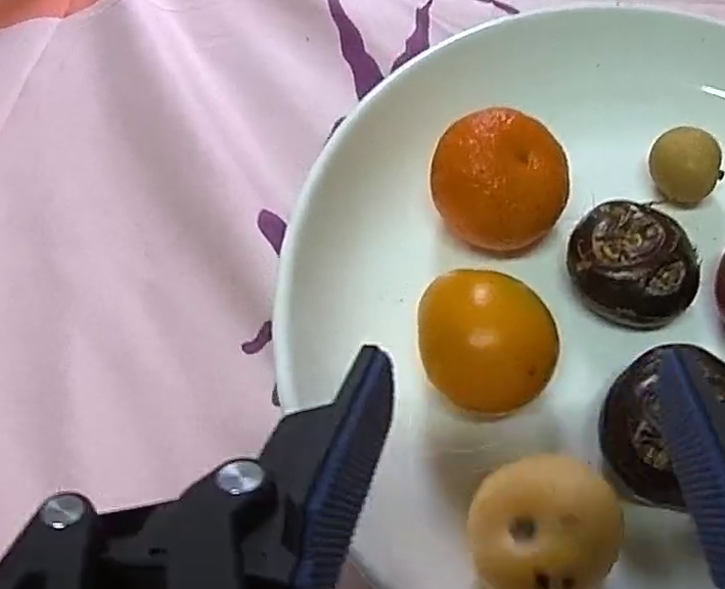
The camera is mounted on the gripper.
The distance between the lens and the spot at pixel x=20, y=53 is 29 centimetres.
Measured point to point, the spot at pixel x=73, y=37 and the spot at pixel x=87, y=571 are 30 centimetres apart.
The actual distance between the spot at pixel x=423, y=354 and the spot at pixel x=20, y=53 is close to 28 centimetres.
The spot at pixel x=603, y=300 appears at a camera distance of 18 centimetres.
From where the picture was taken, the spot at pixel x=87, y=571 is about 7 centimetres away.
